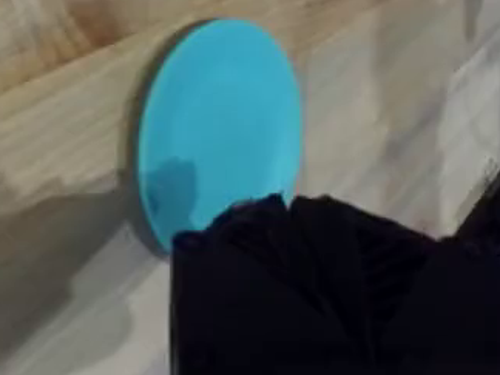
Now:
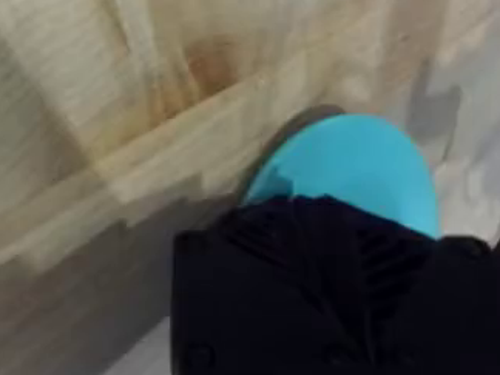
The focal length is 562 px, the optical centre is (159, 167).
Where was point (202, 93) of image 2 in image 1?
[92, 45]
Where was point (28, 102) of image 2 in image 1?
out of view
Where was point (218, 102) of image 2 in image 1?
[109, 53]
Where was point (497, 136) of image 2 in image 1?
[445, 103]
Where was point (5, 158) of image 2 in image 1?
out of view
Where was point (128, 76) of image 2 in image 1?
[16, 27]
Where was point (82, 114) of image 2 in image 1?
out of view
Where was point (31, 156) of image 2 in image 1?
out of view
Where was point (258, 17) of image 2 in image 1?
out of view
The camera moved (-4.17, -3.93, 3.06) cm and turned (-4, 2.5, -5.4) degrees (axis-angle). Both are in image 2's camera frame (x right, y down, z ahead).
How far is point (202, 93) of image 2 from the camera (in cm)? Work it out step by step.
Same point in image 1: (92, 45)
Lens distortion: small
Without the rotation = (92, 45) rotated by (4, -2.5, 5.4) degrees = (80, -5)
Disparity in x = 80 - 202 = -122 px
Pixels from centre = 80 - 159 = -79 px
Depth = (focal length · move right - pixels from centre · move ahead) / disparity = (562 · (-4.17) - (-79) · 3.06) / (-122) = (-2343.54 - (-241.74)) / (-122) = -2101.8 / (-122) = 17.2 cm
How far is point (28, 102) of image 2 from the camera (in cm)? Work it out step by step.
Same point in image 1: out of view, so can't triangulate
Estimated depth ≈ 12.9 cm
